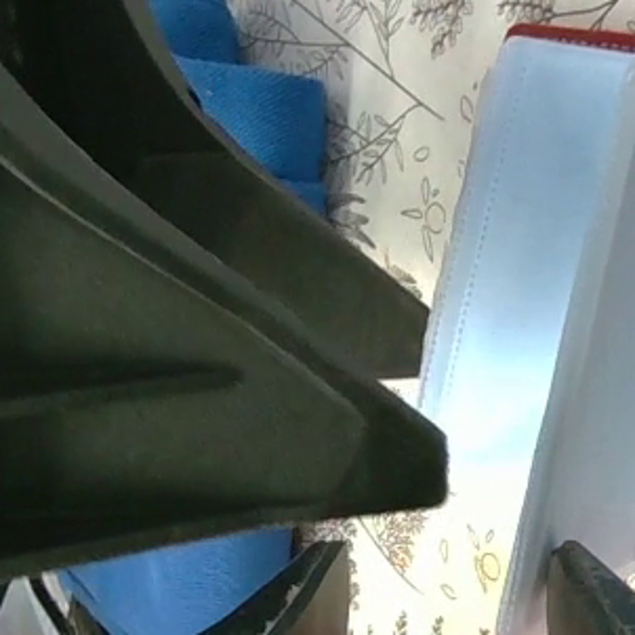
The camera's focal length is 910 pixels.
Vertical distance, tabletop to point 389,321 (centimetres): 3.4
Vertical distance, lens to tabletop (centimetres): 15.9
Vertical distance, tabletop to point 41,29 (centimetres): 9.6
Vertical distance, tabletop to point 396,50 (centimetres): 0.0
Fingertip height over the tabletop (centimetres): 6.5
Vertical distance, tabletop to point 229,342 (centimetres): 9.8
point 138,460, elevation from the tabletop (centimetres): 10.7
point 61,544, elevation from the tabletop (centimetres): 11.9
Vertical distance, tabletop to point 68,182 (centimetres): 11.8
